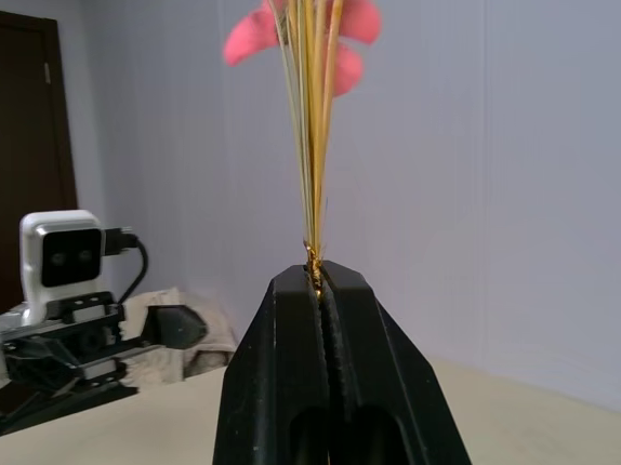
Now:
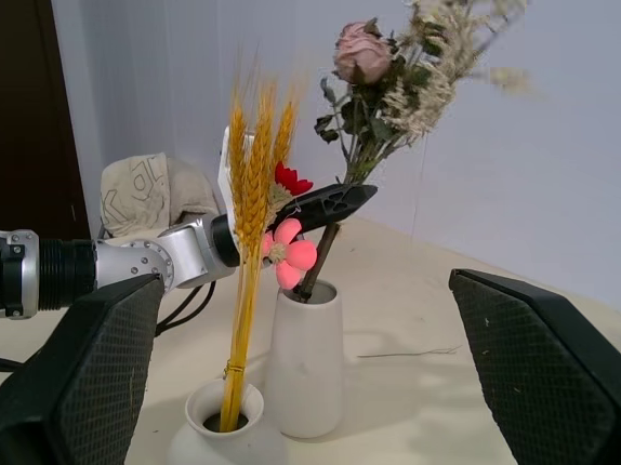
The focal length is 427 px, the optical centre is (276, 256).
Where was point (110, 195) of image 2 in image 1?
hidden
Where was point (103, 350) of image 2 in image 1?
on the gripper
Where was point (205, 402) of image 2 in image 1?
out of view
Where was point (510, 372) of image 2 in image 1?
on the gripper
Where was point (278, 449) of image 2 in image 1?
out of view
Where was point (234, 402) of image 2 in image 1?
out of view
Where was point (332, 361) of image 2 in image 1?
out of view
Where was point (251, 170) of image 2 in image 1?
hidden
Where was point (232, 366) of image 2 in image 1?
out of view
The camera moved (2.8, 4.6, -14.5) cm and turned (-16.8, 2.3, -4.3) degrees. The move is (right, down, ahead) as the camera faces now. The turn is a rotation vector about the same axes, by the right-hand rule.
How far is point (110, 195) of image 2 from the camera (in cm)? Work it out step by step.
In image 1: hidden, so can't triangulate
Estimated depth ~ 122.9 cm
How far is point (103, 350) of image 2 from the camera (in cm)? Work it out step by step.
In image 1: it moves with the camera, so can't triangulate
Estimated depth ~ 6.9 cm
